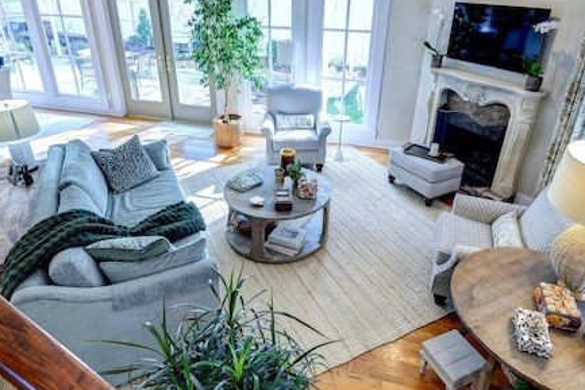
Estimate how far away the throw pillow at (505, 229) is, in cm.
269.1
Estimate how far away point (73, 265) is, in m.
1.922
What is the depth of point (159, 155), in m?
3.664
